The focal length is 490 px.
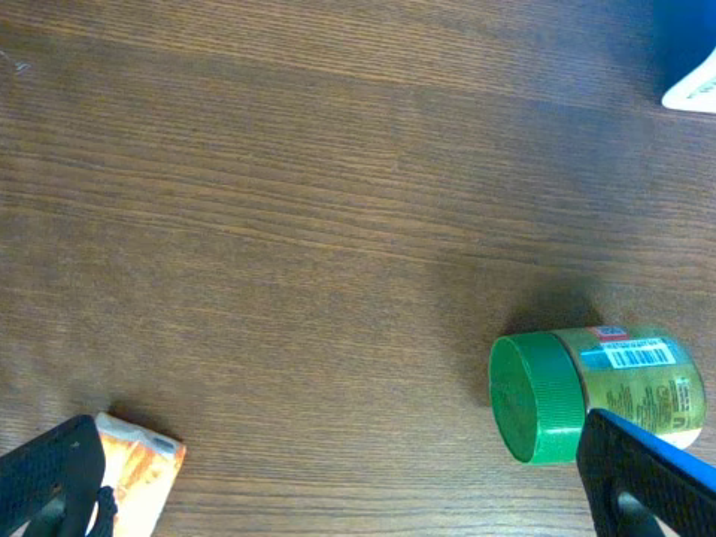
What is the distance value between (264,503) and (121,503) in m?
0.077

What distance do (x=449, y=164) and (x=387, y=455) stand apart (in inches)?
6.96

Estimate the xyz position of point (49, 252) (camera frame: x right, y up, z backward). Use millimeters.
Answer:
(-177, 9, -271)

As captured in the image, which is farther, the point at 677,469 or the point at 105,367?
the point at 105,367

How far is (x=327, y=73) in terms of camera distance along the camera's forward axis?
0.940ft

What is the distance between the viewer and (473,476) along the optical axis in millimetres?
290

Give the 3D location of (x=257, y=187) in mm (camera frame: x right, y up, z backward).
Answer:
(-59, 48, -282)

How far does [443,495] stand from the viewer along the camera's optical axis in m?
0.289

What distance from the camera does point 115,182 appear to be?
0.275 metres

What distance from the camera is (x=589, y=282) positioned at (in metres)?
0.298

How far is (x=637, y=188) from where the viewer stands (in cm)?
30.2

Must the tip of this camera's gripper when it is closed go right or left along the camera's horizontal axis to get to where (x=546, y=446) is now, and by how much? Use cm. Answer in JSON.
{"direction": "right", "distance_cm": 9.3}

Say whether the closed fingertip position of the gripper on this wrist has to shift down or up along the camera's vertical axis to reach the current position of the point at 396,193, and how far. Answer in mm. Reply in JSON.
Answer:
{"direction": "up", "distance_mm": 79}

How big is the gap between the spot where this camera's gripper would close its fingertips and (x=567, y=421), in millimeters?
170

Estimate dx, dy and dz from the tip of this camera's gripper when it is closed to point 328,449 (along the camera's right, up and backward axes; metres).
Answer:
(-0.014, -0.072, -0.188)

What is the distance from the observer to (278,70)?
0.284 m

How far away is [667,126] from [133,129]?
324mm

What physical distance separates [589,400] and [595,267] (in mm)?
102

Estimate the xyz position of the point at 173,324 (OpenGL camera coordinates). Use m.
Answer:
(-0.107, -0.032, -0.276)

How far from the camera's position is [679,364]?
235mm

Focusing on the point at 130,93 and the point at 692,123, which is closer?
the point at 130,93

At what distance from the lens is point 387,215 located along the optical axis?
0.288 metres

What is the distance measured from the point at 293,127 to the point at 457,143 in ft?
0.323

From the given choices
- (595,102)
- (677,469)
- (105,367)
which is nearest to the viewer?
(677,469)

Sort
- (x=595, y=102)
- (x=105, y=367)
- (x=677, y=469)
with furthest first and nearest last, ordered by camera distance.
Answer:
1. (x=595, y=102)
2. (x=105, y=367)
3. (x=677, y=469)

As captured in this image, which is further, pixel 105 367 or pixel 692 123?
pixel 692 123

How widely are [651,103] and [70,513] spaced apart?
1.154ft
